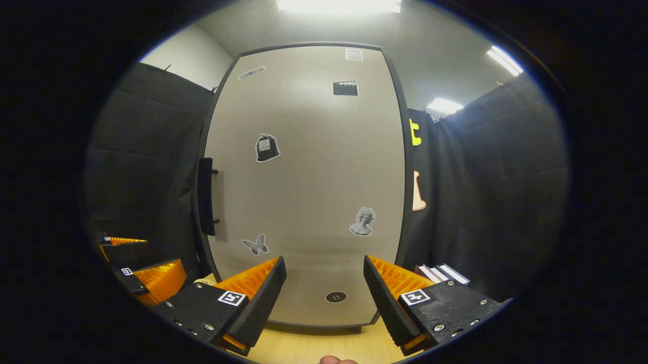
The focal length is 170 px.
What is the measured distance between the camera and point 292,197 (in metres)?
0.24

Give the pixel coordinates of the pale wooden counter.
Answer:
[304,349]

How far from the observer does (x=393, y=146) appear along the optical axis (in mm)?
233

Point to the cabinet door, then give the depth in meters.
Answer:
(304,192), 0.239 meters

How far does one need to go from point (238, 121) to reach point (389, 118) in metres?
0.26

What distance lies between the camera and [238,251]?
0.24 m

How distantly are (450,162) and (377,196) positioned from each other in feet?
2.80

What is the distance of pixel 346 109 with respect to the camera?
23.4cm

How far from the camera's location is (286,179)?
9.41 inches

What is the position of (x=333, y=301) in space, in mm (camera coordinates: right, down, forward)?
(19, 269, 247)

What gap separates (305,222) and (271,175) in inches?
3.79

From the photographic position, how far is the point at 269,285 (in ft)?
0.33

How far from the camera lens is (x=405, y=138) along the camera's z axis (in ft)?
0.75

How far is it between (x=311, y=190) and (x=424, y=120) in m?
1.30

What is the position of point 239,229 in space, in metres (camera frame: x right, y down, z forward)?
(-0.147, 0.086, 0.240)

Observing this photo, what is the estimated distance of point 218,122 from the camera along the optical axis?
0.23 m
